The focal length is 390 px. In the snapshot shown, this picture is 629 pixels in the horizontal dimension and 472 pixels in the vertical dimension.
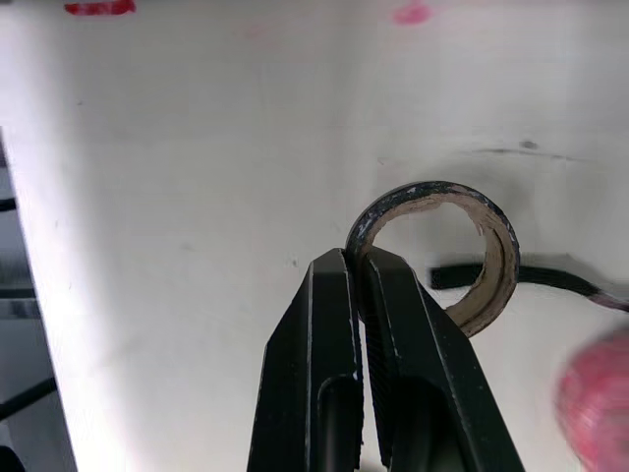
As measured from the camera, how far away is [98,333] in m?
0.136

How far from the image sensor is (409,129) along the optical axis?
0.367 feet

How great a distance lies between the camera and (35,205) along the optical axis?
0.122 meters

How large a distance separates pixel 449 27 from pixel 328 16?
33 mm

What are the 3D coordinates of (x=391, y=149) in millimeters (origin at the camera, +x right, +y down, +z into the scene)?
(22, -25, 114)

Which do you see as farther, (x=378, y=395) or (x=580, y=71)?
(x=580, y=71)

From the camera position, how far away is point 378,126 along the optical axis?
11.2cm

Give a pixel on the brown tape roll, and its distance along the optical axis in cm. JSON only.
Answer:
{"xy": [482, 275], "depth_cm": 11.4}

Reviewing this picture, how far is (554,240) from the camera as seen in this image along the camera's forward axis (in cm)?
12.1

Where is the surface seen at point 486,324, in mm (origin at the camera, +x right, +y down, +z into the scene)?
(45, 23, 102)

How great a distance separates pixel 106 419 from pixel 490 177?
16.1 centimetres

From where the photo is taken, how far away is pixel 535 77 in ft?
0.353

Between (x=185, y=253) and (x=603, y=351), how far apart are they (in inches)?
5.73

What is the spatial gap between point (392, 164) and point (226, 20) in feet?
0.197

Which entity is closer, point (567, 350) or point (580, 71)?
point (580, 71)

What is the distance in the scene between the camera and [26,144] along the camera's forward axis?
0.115m

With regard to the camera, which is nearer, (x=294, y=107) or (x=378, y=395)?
(x=378, y=395)

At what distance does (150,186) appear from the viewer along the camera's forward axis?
0.395 ft
